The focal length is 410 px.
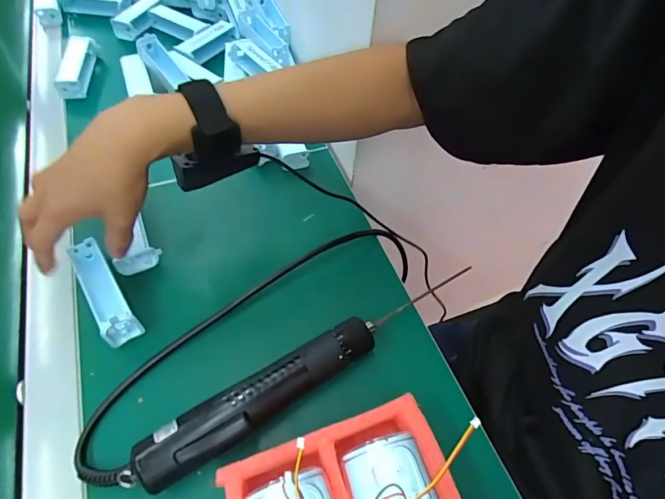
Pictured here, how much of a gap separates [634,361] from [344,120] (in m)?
0.258

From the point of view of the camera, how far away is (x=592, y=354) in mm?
264

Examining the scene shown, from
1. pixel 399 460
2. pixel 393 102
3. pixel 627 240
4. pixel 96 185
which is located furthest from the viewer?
pixel 393 102

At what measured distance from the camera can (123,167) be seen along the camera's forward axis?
0.947ft

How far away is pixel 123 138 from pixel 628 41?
294mm

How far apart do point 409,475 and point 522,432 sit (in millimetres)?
157

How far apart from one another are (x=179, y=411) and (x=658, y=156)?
36.4 cm

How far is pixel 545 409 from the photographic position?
34.9 centimetres

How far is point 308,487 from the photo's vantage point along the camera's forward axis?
0.819ft

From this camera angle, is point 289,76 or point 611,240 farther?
point 289,76

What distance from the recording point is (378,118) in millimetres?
339

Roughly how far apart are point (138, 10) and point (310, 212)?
1.723 ft

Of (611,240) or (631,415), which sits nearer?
(611,240)

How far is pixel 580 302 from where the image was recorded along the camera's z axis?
0.261m

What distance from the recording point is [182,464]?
0.922 feet

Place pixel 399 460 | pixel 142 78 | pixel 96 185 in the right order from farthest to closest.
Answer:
pixel 142 78 → pixel 96 185 → pixel 399 460

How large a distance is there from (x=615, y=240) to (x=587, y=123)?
0.228 ft

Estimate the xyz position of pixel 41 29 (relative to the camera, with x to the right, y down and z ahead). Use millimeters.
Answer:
(-462, -348, 648)

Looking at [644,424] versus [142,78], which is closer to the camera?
[644,424]

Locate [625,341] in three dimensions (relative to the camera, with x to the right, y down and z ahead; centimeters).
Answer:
(17.7, 5.6, 24.7)

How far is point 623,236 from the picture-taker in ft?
0.730

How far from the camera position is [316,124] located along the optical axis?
1.062ft

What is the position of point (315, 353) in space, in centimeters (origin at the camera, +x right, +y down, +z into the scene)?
(-1.4, 8.4, 32.9)
